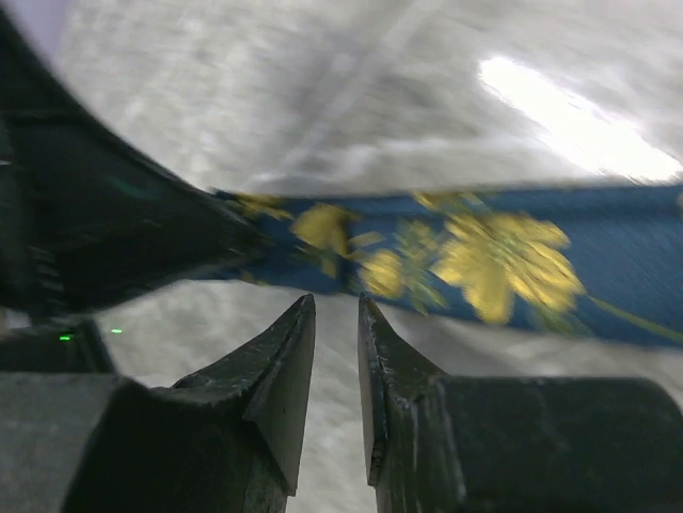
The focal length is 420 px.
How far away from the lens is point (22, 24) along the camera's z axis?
1.379ft

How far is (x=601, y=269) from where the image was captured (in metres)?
0.12

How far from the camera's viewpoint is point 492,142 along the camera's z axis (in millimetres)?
145

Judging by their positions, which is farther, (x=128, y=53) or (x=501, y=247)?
(x=128, y=53)

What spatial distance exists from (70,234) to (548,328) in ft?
0.49

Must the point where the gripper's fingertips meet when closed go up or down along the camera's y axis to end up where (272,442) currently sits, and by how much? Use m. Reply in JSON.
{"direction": "down", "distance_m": 0.021}

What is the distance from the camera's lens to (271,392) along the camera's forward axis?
85 mm

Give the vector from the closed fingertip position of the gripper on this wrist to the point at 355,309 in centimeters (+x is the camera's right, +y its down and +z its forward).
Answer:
(0.8, 0.5, 3.4)

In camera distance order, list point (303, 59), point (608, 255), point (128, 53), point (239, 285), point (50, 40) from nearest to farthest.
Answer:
point (608, 255) < point (303, 59) < point (239, 285) < point (128, 53) < point (50, 40)

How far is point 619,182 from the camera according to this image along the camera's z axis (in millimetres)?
122

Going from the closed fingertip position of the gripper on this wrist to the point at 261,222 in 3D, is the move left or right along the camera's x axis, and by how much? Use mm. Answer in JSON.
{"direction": "left", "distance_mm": 33}

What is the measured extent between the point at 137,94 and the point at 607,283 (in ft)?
1.08

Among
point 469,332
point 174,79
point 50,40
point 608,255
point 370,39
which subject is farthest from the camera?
point 50,40

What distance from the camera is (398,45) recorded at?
0.553 ft

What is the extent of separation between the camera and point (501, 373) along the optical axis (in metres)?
0.14

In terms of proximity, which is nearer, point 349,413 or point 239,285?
point 349,413

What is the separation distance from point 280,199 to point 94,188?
7.7 cm

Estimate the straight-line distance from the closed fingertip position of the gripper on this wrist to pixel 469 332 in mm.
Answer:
49

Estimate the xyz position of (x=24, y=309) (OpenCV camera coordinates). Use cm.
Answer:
(-9.4, 1.6, 12.0)

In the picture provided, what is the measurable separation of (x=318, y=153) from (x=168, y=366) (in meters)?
0.19

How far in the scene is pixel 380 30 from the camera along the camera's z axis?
174 millimetres

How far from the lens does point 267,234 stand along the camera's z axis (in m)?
0.18

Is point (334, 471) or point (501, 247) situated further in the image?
point (334, 471)

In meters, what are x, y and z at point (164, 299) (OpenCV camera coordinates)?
(-0.128, 0.031, 0.288)

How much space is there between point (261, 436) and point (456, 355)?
3.74 inches

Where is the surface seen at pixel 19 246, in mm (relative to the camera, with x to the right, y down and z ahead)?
(-92, -2, 116)

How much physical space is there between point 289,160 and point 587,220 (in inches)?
5.37
